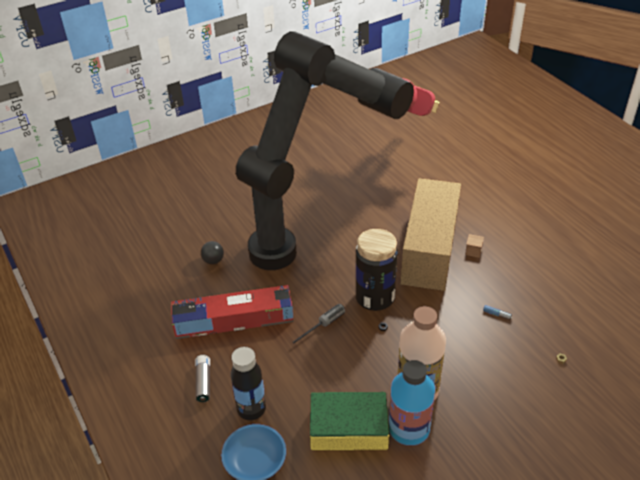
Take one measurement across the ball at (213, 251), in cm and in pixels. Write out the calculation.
True size ≈ 4.0 cm
Endpoints: (204, 261), (220, 244)
Size in the image = √((220 - 204)² + (261 - 244)²) = 23 px
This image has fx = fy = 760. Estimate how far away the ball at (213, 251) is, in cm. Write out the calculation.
Depth = focal length · true size / size in the image = 760 · 4.0 / 23 = 132.2 cm
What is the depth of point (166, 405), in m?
1.09
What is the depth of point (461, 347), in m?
1.15
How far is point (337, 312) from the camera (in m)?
1.18
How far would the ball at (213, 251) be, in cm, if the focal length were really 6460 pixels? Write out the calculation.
Depth = focal length · true size / size in the image = 6460 · 4.0 / 23 = 1123.5 cm
